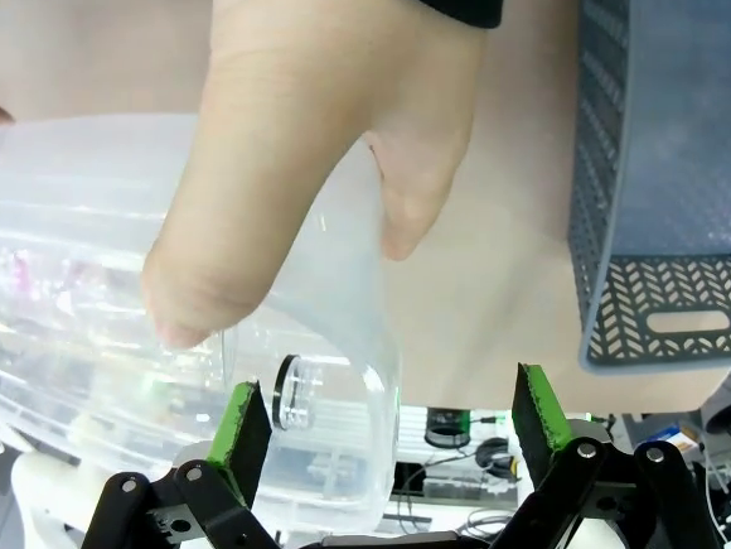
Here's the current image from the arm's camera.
nearer item, point (700,134) vs point (637,207): point (700,134)
point (470,259) depth estimate: 40 cm
distance camera to point (678,67): 24 cm
point (86,4) camera distance: 27 cm
